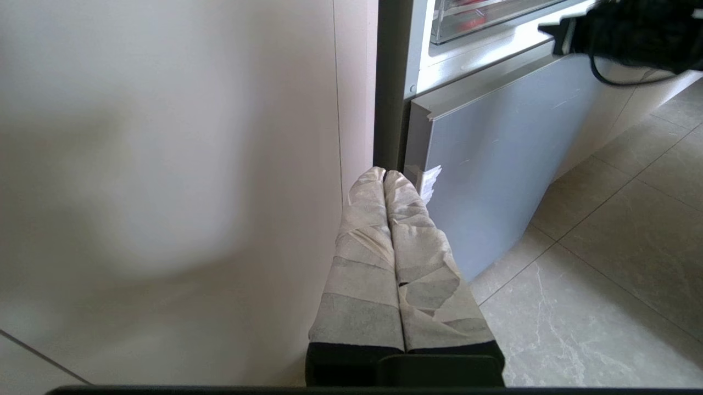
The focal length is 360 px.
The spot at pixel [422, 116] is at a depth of 53.2 centimeters.
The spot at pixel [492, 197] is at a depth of 83.3 centimeters.
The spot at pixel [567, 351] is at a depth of 107.1 centimeters.
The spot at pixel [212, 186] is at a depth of 44.5 centimeters.
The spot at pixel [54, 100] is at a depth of 29.9 centimeters.
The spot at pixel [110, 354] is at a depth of 50.8 centimeters.
